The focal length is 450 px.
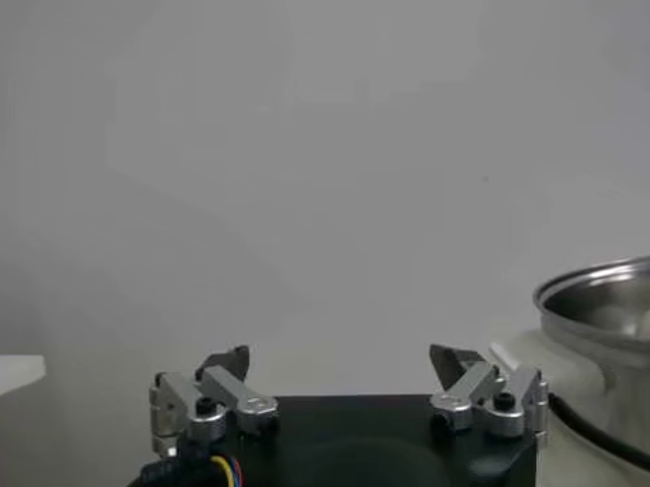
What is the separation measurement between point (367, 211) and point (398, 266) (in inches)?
3.45

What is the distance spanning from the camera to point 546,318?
310mm

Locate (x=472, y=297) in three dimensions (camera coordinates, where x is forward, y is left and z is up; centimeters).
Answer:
(62.6, -20.4, -7.5)

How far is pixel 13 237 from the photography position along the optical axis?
677 millimetres

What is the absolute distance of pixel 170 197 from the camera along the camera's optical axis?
65.3 cm

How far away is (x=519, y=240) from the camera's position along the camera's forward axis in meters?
0.617

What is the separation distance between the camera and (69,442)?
2.269 feet

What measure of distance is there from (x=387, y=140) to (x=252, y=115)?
0.633 feet

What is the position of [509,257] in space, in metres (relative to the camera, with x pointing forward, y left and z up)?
(0.620, -0.251, -0.020)

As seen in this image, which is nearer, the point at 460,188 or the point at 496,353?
the point at 496,353

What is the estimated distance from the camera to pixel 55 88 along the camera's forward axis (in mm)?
660

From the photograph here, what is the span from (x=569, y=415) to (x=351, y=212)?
1.290ft

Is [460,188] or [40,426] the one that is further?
[40,426]

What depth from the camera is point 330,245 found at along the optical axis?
63.8 cm

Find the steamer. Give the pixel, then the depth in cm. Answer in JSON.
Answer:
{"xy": [642, 361], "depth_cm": 23.6}

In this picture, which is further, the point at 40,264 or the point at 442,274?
the point at 40,264

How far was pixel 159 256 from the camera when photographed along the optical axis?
2.162 feet

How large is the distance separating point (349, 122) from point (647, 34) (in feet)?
1.299
